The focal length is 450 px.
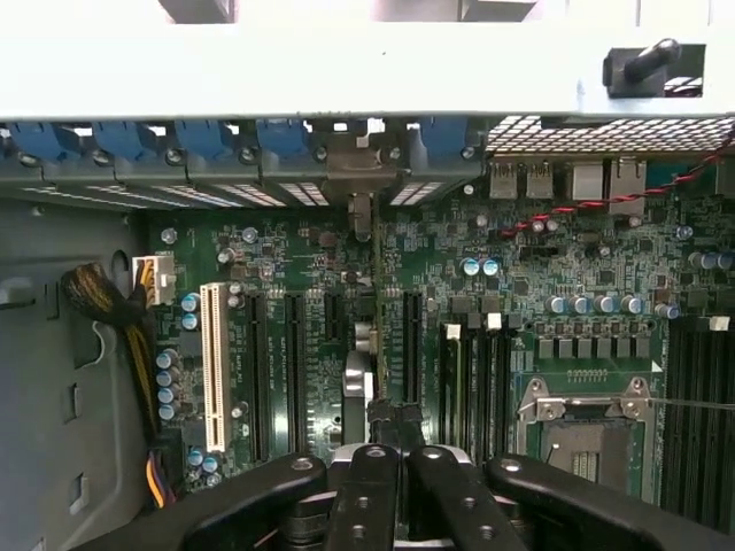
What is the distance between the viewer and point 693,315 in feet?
0.79

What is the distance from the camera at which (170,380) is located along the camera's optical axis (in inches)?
9.16

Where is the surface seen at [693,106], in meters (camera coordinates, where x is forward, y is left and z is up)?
(0.087, -0.064, 0.034)

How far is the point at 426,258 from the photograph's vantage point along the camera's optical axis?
0.24 m

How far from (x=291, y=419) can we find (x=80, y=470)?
96 millimetres

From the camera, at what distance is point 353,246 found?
0.24 metres

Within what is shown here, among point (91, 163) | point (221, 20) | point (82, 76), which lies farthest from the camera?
point (221, 20)

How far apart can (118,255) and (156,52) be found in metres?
0.16

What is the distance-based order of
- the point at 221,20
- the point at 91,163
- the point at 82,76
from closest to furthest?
the point at 82,76 → the point at 91,163 → the point at 221,20

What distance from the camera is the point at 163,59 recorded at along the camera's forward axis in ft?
0.27

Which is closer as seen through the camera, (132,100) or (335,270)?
(132,100)

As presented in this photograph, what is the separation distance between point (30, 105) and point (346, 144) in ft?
0.23

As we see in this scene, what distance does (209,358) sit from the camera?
8.86 inches

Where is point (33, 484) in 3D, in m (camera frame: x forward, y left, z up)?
(0.160, 0.119, -0.073)

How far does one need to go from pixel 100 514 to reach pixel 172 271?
115 millimetres

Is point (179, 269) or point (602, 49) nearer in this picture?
point (602, 49)

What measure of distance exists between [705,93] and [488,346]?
166mm

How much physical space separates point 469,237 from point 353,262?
0.204 ft

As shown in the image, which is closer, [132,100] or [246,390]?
[132,100]

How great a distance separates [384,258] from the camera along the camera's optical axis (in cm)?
23.6

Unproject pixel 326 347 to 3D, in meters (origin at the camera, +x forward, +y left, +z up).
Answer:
(0.240, 0.021, -0.035)

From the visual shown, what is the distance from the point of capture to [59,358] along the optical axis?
17.3cm

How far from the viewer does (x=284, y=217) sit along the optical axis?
0.770 feet
